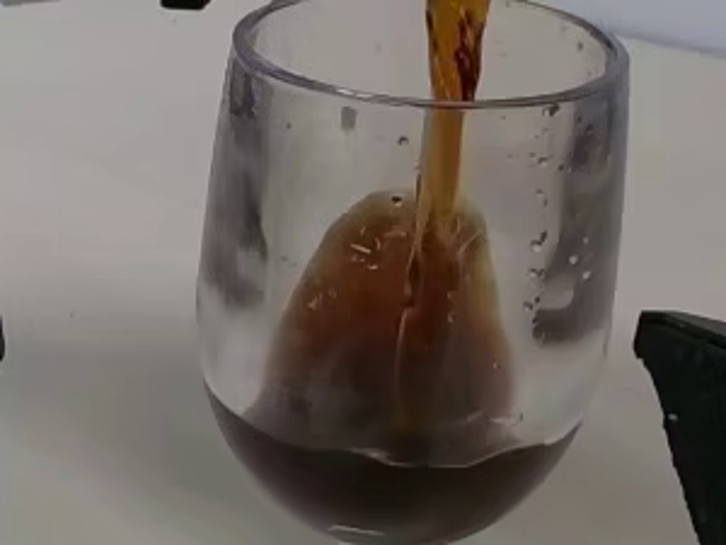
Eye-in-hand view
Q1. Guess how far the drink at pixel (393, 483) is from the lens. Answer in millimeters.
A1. 170 mm

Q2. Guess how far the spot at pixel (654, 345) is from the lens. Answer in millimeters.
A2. 107 mm

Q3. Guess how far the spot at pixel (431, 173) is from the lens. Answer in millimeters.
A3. 151 mm

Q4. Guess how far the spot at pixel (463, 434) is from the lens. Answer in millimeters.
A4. 169 mm

